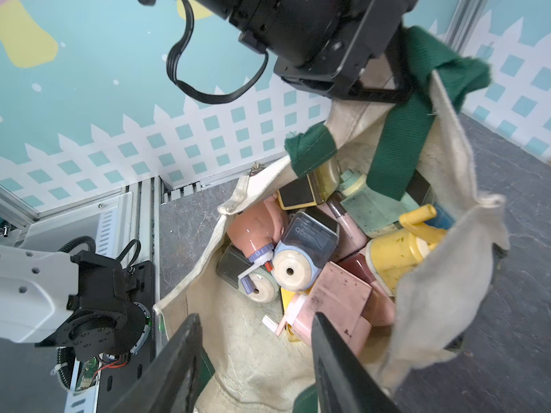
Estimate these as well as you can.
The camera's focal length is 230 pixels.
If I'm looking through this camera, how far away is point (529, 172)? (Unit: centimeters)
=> ~45.1 cm
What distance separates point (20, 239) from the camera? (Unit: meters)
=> ~0.451 m
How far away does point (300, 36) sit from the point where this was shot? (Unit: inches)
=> ~5.8 in
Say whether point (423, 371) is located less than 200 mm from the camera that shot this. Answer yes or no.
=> No
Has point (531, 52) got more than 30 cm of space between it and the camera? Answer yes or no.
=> Yes
